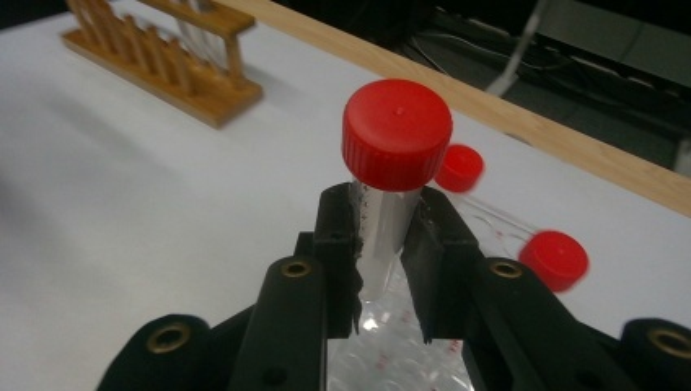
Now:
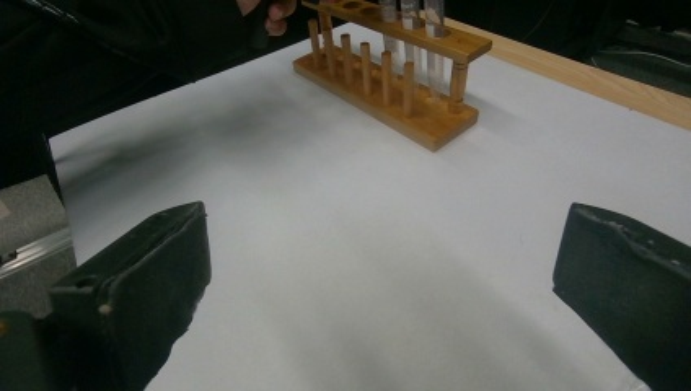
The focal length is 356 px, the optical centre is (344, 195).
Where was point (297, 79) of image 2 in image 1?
[68, 54]
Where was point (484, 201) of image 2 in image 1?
[262, 172]
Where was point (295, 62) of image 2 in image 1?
[64, 36]
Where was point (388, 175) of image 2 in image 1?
[168, 156]
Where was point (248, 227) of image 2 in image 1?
out of view
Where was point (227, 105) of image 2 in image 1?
out of view
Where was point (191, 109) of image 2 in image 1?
out of view
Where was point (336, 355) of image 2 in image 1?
[90, 349]
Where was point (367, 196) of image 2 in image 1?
[142, 180]
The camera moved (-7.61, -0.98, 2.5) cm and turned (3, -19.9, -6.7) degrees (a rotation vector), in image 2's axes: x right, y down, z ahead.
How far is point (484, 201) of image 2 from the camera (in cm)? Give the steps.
Same point in image 1: (262, 172)
Lens distortion: small
Without the rotation = (262, 172) rotated by (-3, 19.9, 6.7) degrees = (389, 189)
Shift in x = 389 - 484 = -95 px
Pixels from centre = 389 - 344 = 45 px
Depth = (focal length · move right - pixels from centre · move ahead) / shift = (356 · (-7.61) - 45 · 2.5) / (-95) = (-2709.16 - 112.5) / (-95) = -2821.66 / (-95) = 29.7 cm
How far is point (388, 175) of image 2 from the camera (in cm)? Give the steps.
Same point in image 1: (168, 156)
Lens distortion: small
Without the rotation = (168, 156) rotated by (-3, 19.9, 6.7) degrees = (308, 166)
Shift in x = 308 - 388 = -80 px
Pixels from centre = 308 - 344 = -36 px
Depth = (focal length · move right - pixels from centre · move ahead) / shift = (356 · (-7.61) - (-36) · 2.5) / (-80) = (-2709.16 - (-90)) / (-80) = -2619.16 / (-80) = 32.7 cm
